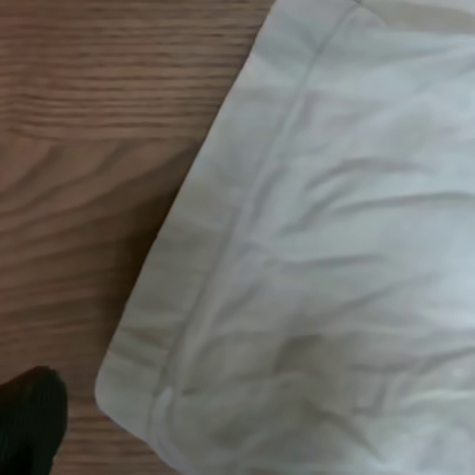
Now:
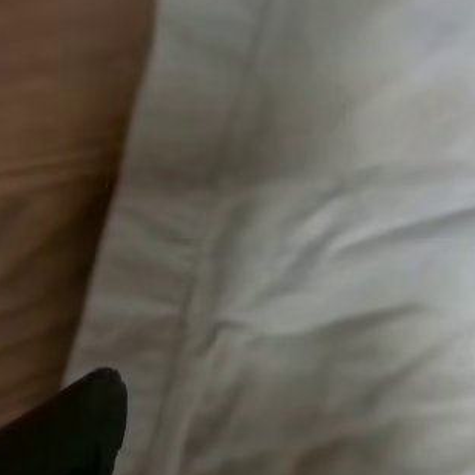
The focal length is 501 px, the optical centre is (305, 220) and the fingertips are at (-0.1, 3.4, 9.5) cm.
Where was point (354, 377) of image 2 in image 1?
[329, 298]
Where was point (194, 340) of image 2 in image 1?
[232, 250]
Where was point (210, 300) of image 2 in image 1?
[248, 226]
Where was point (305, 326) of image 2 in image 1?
[306, 258]
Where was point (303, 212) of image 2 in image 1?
[318, 180]
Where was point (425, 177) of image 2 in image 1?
[397, 170]
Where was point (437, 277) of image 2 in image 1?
[395, 239]
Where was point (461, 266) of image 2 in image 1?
[411, 234]
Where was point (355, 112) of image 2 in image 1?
[361, 122]
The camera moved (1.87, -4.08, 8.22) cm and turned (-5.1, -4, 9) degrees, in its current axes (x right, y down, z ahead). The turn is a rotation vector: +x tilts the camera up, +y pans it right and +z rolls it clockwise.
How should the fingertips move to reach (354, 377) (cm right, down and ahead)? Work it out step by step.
Same point in image 1: (329, 298)
Lens distortion: small
With the camera's turn undone = (329, 298) rotated by (5.1, 4, -9) degrees = (372, 246)
Parallax in y = 246 - 377 = -131 px
Pixels from centre = 246 - 220 = 26 px
Depth = (focal length * move down - pixels from centre * move ahead) / parallax = (501 * (-4.08) - 26 * 8.22) / (-131) = (-2044.08 - 213.72) / (-131) = -2257.8 / (-131) = 17.2 cm
Right of the camera = (x - centre x) * depth / focal length = (354 - 305) * 17.2 / 501 = 1.7 cm
Down from the camera = (y - centre y) * depth / focal length = (377 - 220) * 17.2 / 501 = 5.4 cm
From the fingertips = (right, down, depth) - fingertips = (1.7, 5.4, 17.2) - (-0.1, 3.4, 9.5) = (1.8, 2.0, 7.7) cm
If I closed now, would that point be between the fingertips? no
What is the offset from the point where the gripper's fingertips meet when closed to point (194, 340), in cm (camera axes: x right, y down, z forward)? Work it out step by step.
Same point in image 1: (232, 250)
Lens distortion: small
With the camera's turn undone = (232, 250) rotated by (5.1, 4, -9) degrees = (269, 214)
Parallax in y = 214 - 340 = -126 px
Pixels from centre = 214 - 220 = -6 px
Depth = (focal length * move down - pixels from centre * move ahead) / parallax = (501 * (-4.08) - (-6) * 8.22) / (-126) = (-2044.08 - (-49.32)) / (-126) = -1994.76 / (-126) = 15.8 cm
Right of the camera = (x - centre x) * depth / focal length = (194 - 305) * 15.8 / 501 = -3.5 cm
Down from the camera = (y - centre y) * depth / focal length = (340 - 220) * 15.8 / 501 = 3.8 cm
From the fingertips = (right, down, depth) - fingertips = (-3.5, 3.8, 15.8) - (-0.1, 3.4, 9.5) = (-3.4, 0.4, 6.3) cm
If I closed now, would that point be between the fingertips? no
